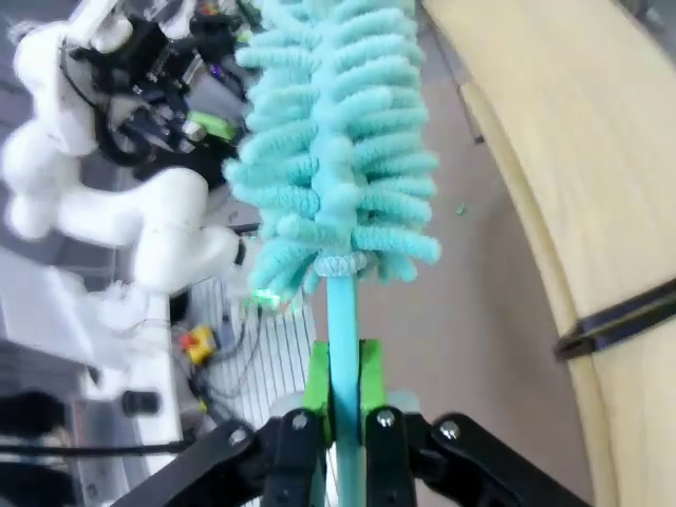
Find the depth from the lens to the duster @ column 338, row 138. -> 10.3 centimetres
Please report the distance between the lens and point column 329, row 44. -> 10.7 centimetres
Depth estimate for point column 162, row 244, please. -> 66.5 centimetres
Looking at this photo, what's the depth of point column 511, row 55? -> 30.5 centimetres
